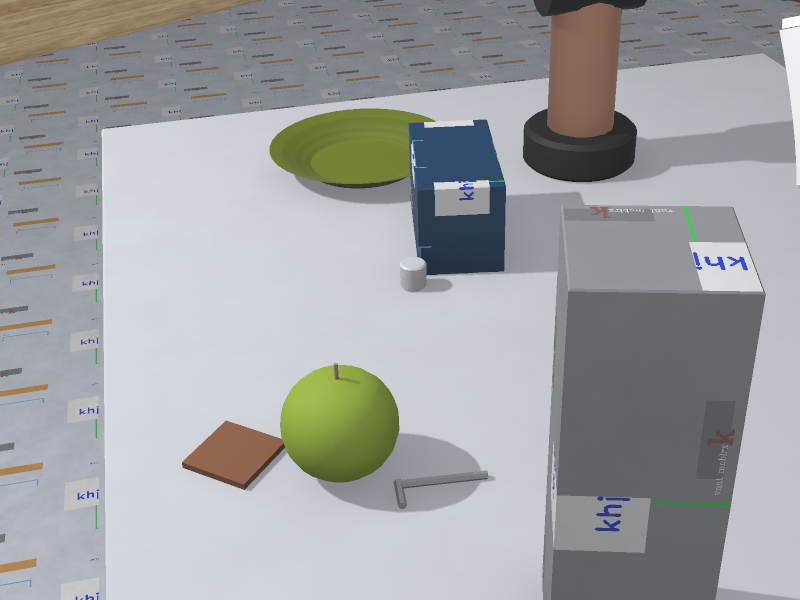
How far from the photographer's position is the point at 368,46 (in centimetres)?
390.2

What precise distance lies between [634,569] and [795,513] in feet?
0.594

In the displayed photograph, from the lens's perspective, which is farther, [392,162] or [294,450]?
[392,162]

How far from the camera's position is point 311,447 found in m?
0.620

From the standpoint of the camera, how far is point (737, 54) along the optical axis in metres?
3.720

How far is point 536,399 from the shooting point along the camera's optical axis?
716 mm

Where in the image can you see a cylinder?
(413, 274)

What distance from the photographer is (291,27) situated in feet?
13.474

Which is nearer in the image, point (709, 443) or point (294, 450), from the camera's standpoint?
point (709, 443)

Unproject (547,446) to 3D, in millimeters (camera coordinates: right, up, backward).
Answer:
(89, -89, -676)

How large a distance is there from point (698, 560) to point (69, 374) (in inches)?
76.84

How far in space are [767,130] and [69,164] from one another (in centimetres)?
243.8

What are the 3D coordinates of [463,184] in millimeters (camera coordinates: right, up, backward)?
(47, 85, -819)

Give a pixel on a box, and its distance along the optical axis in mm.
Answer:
(647, 399), 435 mm

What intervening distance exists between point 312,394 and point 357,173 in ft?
1.350

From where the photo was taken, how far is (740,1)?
4207 millimetres

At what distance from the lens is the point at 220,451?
67.5 cm

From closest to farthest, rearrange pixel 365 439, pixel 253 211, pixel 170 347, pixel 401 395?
pixel 365 439 → pixel 401 395 → pixel 170 347 → pixel 253 211

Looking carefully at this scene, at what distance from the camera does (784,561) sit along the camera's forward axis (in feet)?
1.934
